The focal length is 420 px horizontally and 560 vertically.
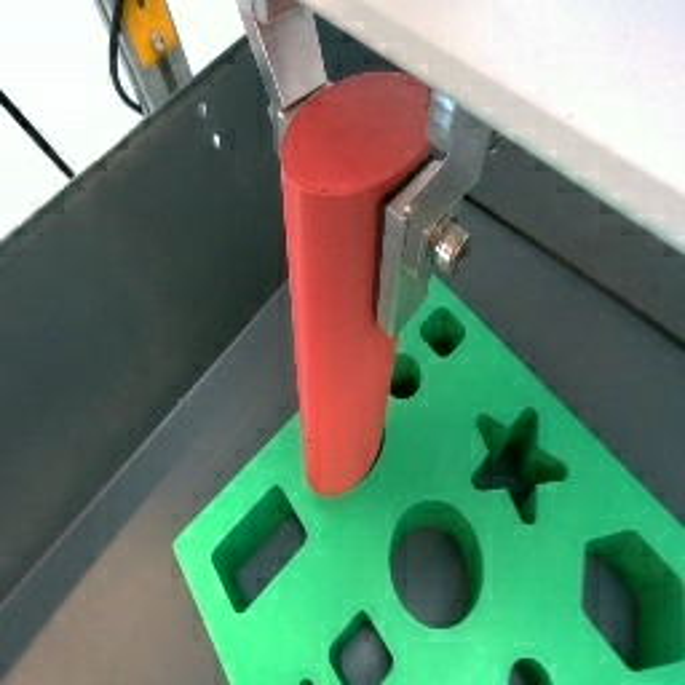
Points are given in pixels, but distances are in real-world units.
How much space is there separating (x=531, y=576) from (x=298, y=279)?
0.19m

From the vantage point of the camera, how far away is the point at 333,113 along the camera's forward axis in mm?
122

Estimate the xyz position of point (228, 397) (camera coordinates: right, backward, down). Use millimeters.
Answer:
(-90, -354, 35)

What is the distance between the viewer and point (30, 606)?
303mm

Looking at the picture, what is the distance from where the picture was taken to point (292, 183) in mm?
113

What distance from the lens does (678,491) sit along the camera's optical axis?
0.921ft

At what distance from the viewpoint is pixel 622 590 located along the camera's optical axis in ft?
0.85

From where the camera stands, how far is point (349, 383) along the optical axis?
163mm

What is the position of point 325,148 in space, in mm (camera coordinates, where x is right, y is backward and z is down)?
(-3, -117, -41)

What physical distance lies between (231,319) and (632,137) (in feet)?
1.10

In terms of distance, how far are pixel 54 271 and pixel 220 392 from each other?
0.455 feet

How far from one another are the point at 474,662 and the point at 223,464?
20.4 cm

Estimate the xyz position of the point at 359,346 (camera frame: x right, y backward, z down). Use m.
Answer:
(0.009, -0.151, 0.001)

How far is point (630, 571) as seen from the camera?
0.25m

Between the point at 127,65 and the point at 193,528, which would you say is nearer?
the point at 193,528

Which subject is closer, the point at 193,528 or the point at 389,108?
the point at 389,108

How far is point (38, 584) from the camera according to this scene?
1.012 feet

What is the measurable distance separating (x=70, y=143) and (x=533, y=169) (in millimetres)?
412

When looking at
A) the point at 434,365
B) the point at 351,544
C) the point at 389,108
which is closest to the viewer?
the point at 389,108

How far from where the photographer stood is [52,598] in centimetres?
30.3

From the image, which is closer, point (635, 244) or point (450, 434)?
point (450, 434)

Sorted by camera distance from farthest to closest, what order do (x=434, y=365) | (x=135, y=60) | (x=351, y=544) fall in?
1. (x=135, y=60)
2. (x=434, y=365)
3. (x=351, y=544)

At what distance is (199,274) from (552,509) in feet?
0.92
